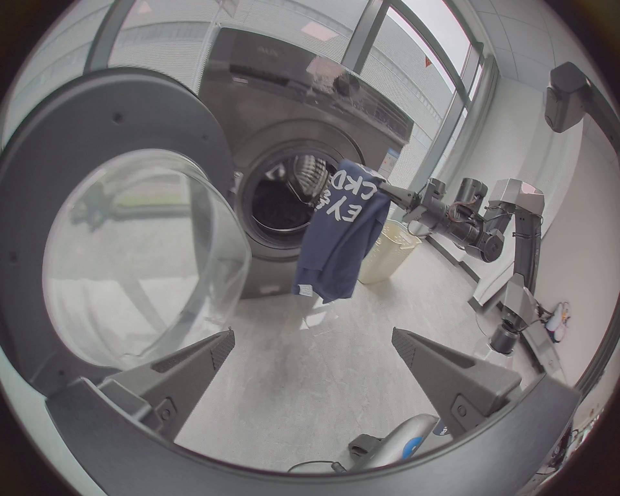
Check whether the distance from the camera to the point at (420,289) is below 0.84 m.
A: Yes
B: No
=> B
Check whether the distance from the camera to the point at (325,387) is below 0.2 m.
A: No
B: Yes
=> A
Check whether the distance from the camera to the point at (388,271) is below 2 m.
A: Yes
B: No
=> A
